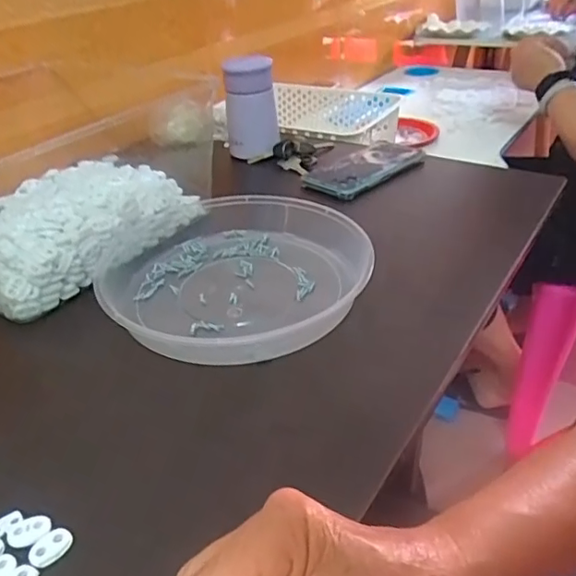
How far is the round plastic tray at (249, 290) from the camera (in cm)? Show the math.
Edge pixels: (92, 285), (367, 283)
True size ≈ 24.9 cm
Apparent size = √((367 − 92)² + (285 − 283)²) = 275 px
Focal length ≈ 560 px
Distance from the camera = focal length × true size / apparent size = 560 × 24.9 / 275 = 50.7 cm
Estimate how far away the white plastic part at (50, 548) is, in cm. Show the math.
Edge pixels: (30, 564), (70, 532)
True size ≈ 2.8 cm
Apparent size = √((70 − 30)² + (564 − 532)²) = 51 px
Distance from the camera = focal length × true size / apparent size = 560 × 2.8 / 51 = 30.7 cm
